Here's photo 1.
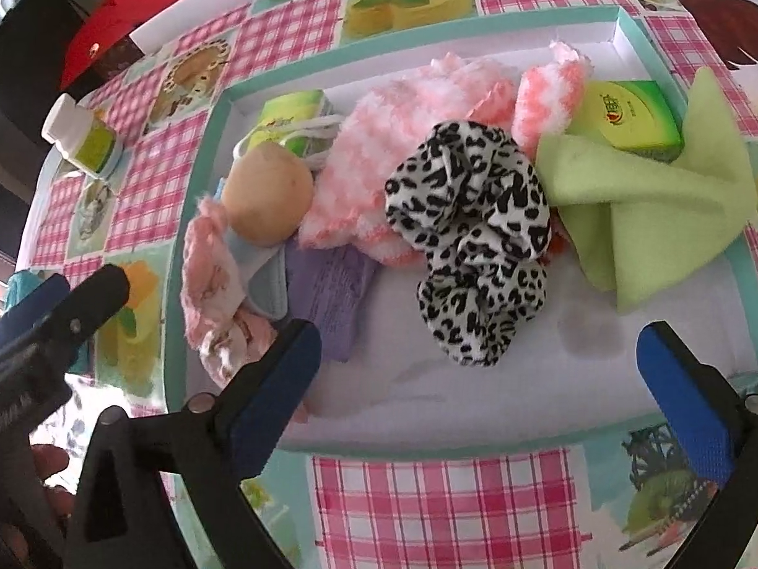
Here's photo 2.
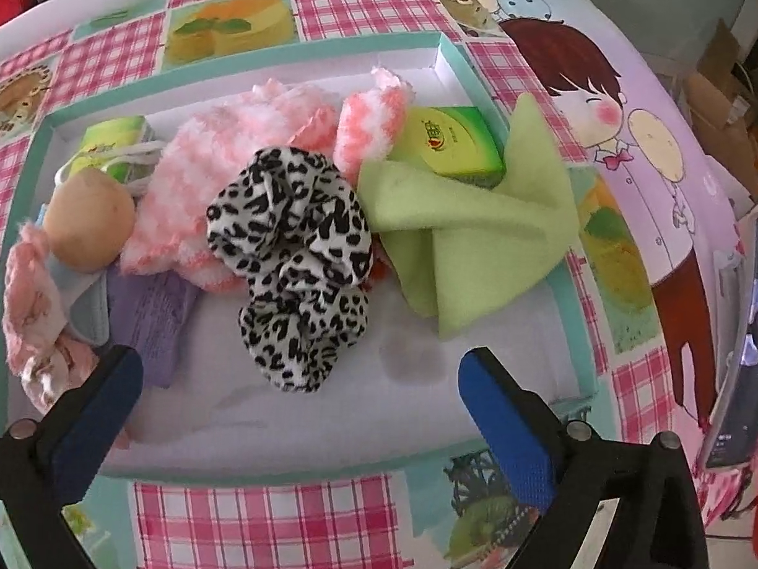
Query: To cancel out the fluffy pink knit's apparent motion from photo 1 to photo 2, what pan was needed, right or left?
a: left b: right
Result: a
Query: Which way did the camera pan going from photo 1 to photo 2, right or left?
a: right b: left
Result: a
